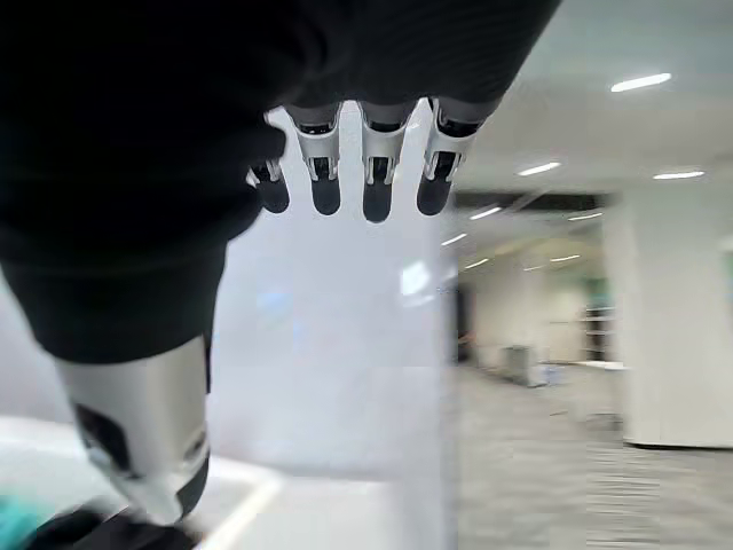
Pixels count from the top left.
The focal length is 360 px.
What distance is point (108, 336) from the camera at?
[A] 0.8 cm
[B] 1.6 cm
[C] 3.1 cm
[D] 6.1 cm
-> D
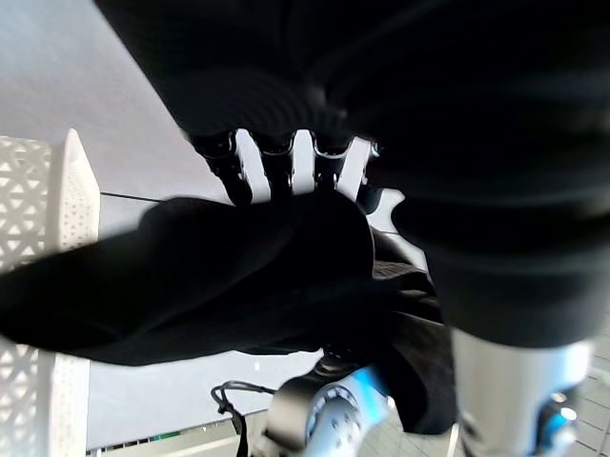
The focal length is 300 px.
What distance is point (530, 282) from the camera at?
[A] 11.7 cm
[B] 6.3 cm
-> B
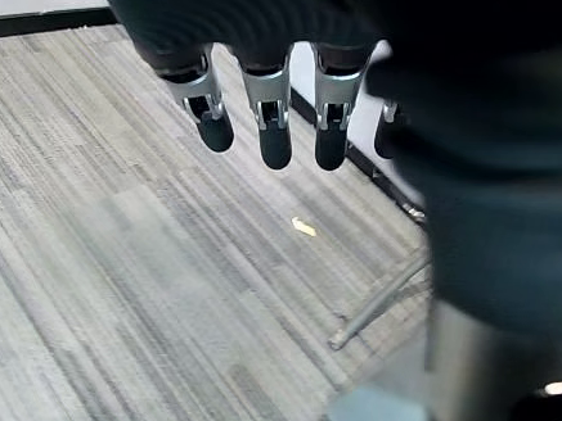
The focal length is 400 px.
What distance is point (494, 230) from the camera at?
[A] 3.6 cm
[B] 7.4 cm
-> B
